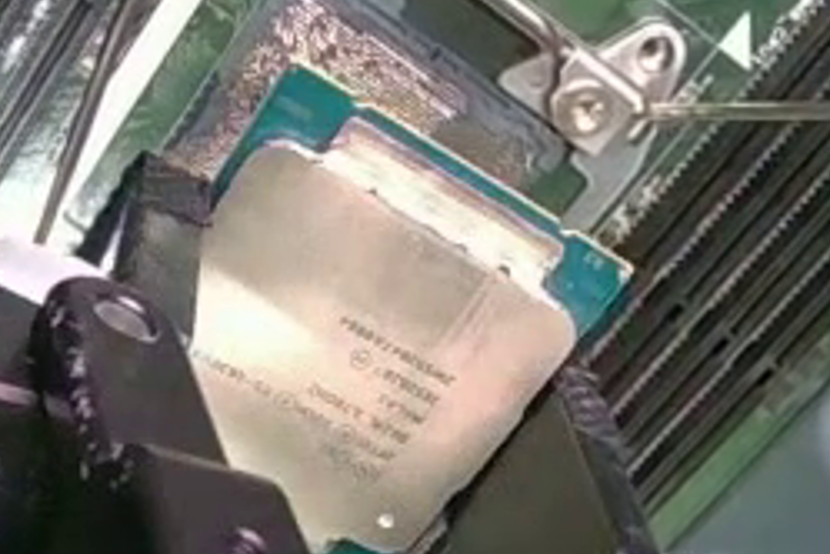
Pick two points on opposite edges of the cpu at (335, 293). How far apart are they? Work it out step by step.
Actual size: about 4.5 cm
Edges: (210, 187), (504, 438)
Apparent size = sqrt((504 - 210)^2 + (438 - 187)^2) = 387 px
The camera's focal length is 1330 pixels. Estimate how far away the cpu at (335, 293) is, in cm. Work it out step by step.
Depth = focal length * actual size / apparent size = 1330 * 4.5 / 387 = 15.5 cm
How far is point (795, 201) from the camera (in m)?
0.21
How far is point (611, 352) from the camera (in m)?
0.22
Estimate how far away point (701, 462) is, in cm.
23.3
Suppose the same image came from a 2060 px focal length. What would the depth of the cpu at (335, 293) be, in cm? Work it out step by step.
Depth = focal length * actual size / apparent size = 2060 * 4.5 / 387 = 24.0 cm
